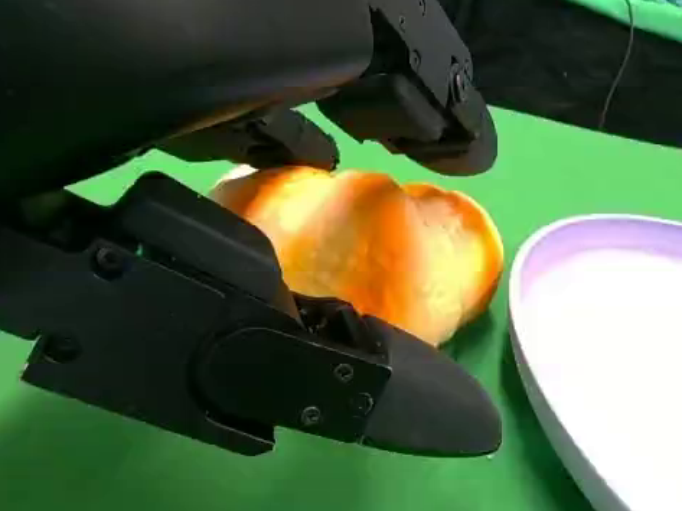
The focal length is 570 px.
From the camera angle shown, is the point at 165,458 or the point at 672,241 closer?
the point at 165,458

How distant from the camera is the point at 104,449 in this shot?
0.140m

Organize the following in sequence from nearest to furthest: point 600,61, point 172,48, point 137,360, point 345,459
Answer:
point 172,48 < point 137,360 < point 345,459 < point 600,61

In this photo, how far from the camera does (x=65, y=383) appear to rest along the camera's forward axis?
0.080 metres

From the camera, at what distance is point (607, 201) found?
1.099ft

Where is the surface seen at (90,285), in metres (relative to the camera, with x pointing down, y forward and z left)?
(0.004, 0.078, 0.033)

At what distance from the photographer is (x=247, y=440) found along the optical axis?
0.291 feet

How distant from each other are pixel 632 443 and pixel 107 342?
14.7 cm

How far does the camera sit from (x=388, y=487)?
0.142 metres

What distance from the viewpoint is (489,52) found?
78.6cm

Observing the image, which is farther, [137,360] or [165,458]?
[165,458]

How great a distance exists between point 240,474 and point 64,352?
0.234ft

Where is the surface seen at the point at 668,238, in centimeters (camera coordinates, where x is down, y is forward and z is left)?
(-0.7, 24.3, -14.6)

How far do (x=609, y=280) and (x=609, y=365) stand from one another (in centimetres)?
5.3

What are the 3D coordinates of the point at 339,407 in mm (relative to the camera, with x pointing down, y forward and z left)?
(24, 91, 0)

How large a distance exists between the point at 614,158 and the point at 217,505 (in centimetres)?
39.0

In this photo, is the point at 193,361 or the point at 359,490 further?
the point at 359,490

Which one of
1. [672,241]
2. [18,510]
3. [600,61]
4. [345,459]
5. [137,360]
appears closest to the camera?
[137,360]

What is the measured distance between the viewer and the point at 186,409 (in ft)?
0.280

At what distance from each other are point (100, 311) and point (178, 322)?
0.010 m

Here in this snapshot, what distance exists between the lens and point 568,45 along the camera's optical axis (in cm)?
75.8

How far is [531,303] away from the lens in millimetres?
200

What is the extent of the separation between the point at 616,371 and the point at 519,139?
25.9 cm
